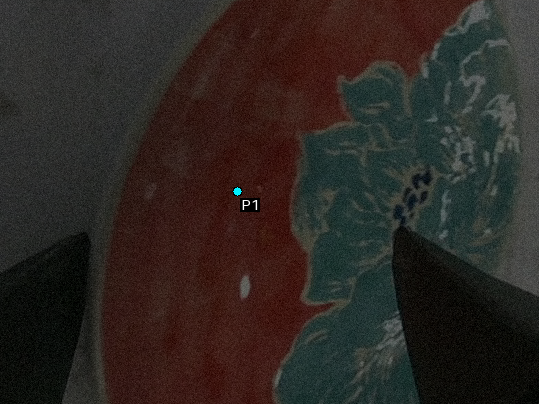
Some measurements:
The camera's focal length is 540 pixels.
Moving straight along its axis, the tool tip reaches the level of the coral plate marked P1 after 2 centimeters.
